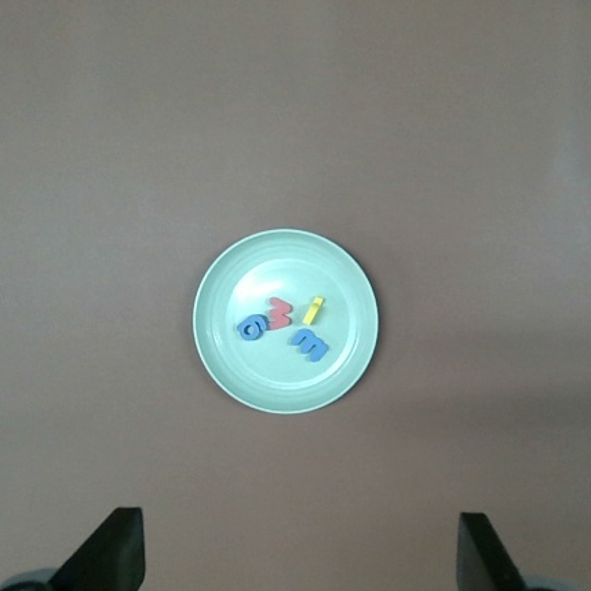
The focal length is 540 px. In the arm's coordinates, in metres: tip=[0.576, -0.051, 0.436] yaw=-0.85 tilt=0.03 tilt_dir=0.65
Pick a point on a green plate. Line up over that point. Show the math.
Green plate: pixel (269, 371)
Where the gripper would land: (327, 369)
Error right in the picture ~ -0.065 m
Error up in the picture ~ 0.000 m
Picture right, in the arm's axes = (cos(yaw), sin(yaw)) = (cos(-0.85), sin(-0.85)) = (0.660, -0.751)
Picture up, in the arm's axes = (-sin(yaw), cos(yaw)) = (0.751, 0.660)
Move = error right * picture right + error up * picture up = -0.065 * (0.660, -0.751) + 0.000 * (0.751, 0.660) = (-0.043, 0.049) m
New position = tip + move = (0.576, -0.051) + (-0.043, 0.049) = (0.533, -0.002) m
Length of the move = sqrt((-0.043)**2 + 0.049**2) = 0.065 m
Lined up already (within 0.02 m)? 0.065 >= 0.02, so no
